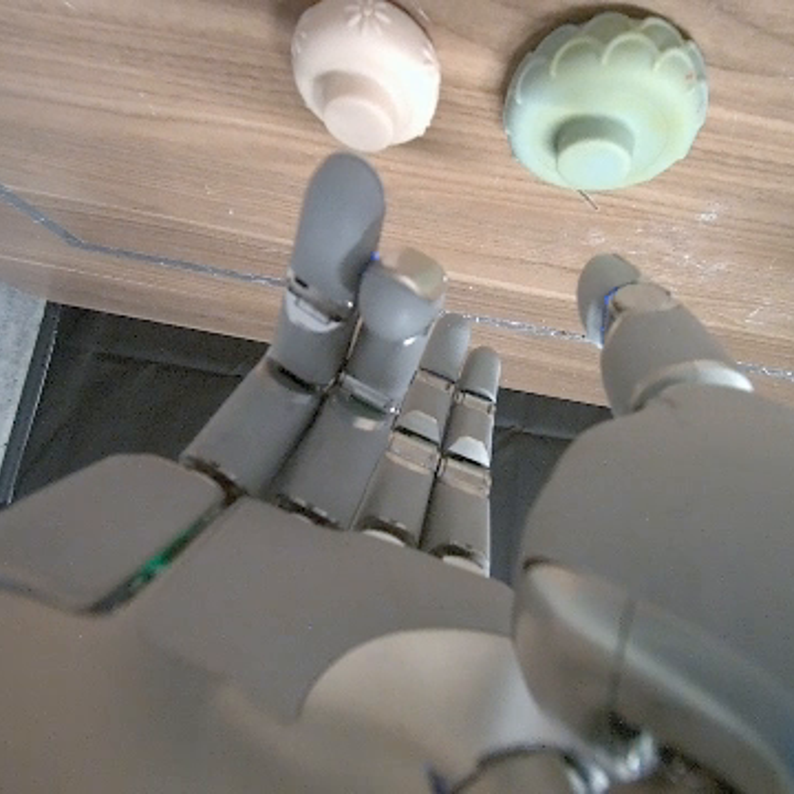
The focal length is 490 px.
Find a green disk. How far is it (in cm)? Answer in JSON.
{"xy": [607, 100], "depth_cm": 14.9}
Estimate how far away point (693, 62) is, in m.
0.143
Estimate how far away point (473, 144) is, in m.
0.207
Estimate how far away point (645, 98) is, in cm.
14.6
